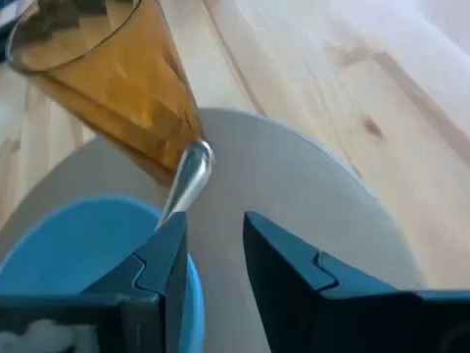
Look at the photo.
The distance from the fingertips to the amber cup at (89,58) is 3.9 in.
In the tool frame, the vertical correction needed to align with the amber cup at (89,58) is 2.1 in up.
